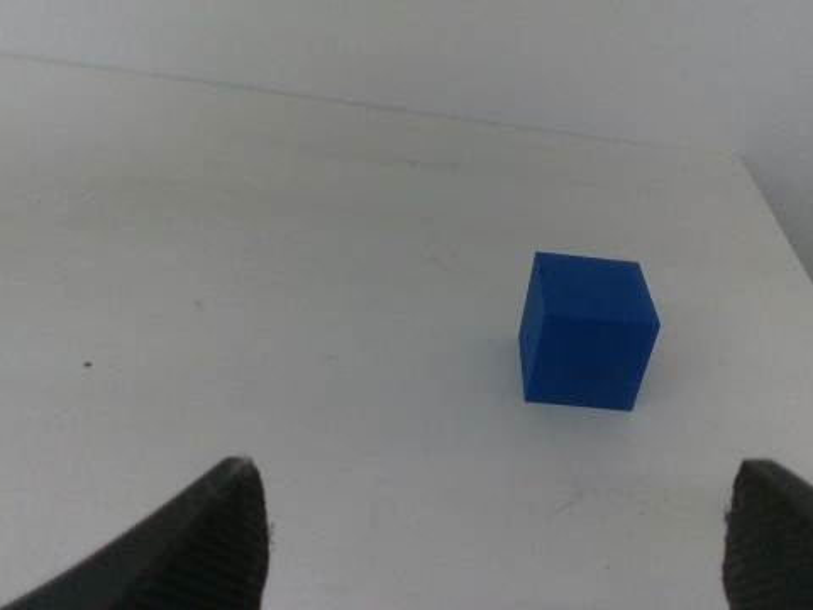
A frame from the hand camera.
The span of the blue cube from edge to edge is 6.4 cm.
